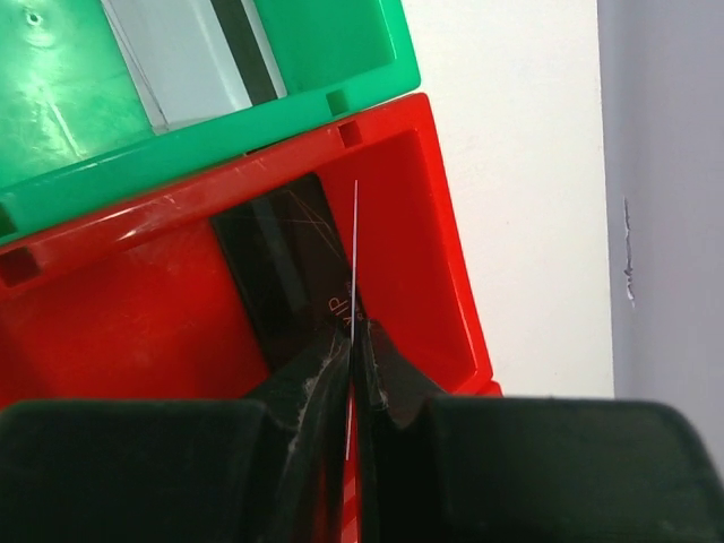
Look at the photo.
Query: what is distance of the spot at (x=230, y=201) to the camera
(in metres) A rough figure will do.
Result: About 0.11 metres.
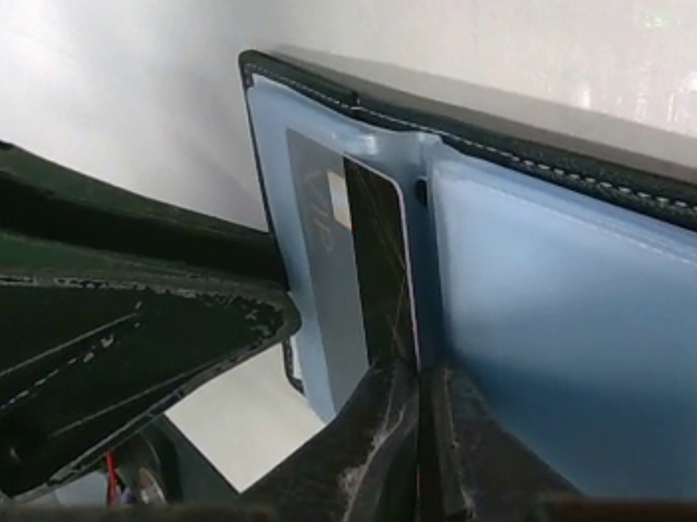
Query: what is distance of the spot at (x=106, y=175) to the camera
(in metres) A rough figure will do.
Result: About 0.34 metres.
